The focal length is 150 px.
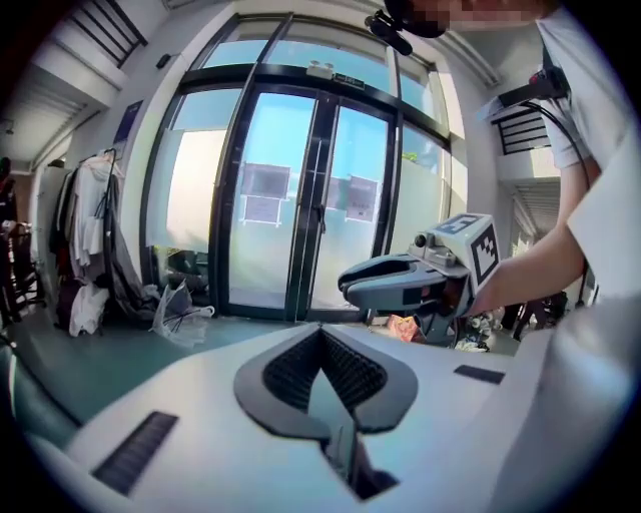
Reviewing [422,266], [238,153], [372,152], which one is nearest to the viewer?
[422,266]

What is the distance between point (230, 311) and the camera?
1351 millimetres

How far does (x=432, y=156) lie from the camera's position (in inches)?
58.48

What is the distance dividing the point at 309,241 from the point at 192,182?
1.312 m

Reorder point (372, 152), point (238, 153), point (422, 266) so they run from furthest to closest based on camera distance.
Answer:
point (372, 152), point (238, 153), point (422, 266)

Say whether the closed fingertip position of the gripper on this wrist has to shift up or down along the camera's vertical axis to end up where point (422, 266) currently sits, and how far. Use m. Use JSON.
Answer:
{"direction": "up", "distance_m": 0.042}

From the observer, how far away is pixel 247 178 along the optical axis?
120.5 centimetres

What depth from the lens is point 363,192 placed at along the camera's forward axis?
1.431 metres

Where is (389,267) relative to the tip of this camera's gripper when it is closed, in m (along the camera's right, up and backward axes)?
(0.084, 0.038, -0.081)

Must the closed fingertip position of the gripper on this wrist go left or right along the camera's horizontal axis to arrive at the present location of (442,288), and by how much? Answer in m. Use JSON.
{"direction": "right", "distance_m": 0.107}

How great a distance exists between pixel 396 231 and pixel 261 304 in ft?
5.243

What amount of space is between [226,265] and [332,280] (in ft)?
3.366

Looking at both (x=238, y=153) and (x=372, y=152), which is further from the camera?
(x=372, y=152)

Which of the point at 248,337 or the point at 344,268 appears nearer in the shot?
the point at 248,337

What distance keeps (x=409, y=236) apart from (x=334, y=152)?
1216 millimetres

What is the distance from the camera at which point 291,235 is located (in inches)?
53.22

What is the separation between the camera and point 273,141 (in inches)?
46.40

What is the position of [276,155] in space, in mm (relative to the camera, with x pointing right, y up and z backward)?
(-390, 905, -1210)

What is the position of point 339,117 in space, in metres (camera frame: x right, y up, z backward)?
(0.196, 1.413, -1.238)

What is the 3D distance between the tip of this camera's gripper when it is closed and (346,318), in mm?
1651

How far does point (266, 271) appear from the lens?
1.377 m

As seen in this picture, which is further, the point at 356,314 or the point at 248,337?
the point at 356,314

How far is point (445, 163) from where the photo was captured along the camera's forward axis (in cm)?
150.7

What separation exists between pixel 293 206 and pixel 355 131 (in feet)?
3.402

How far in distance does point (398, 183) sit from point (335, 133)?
0.815m

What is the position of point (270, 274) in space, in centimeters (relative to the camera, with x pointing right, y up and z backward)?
(-46.1, -17.7, -138.7)

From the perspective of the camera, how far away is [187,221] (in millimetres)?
1206
